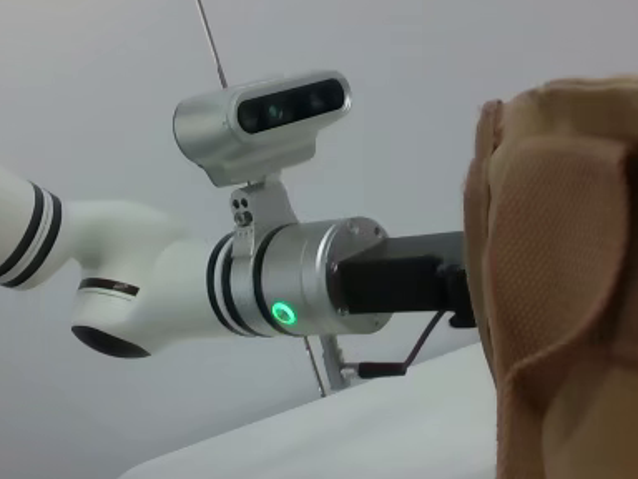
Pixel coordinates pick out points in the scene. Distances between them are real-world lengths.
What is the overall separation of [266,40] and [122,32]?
0.12 metres

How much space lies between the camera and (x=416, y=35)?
866 mm

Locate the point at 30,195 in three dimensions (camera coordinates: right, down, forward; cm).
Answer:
(-15.5, -2.4, 54.0)

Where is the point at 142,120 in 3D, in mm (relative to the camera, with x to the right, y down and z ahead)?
(-146, -98, 828)

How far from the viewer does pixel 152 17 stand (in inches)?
32.44

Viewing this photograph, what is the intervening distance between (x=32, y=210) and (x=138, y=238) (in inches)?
2.76

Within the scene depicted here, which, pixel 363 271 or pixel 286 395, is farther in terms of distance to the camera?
pixel 286 395

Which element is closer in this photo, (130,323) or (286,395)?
(130,323)

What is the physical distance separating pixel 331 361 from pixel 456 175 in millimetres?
195

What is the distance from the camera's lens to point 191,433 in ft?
2.82

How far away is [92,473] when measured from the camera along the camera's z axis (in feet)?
2.78

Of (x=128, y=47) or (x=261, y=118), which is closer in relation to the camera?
(x=261, y=118)

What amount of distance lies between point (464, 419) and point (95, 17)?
0.43 m

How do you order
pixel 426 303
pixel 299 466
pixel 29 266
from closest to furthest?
pixel 426 303, pixel 29 266, pixel 299 466

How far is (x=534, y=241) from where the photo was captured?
281 mm

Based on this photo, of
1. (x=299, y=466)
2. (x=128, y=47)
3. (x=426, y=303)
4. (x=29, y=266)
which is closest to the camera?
(x=426, y=303)

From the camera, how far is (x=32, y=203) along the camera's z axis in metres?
0.54

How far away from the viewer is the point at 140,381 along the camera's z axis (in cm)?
84.8

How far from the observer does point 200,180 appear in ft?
2.76

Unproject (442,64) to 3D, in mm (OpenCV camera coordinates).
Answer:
(106, -150, 872)

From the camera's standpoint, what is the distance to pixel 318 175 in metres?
0.86

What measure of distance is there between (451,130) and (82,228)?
0.41 meters

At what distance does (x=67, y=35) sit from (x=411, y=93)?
0.29m
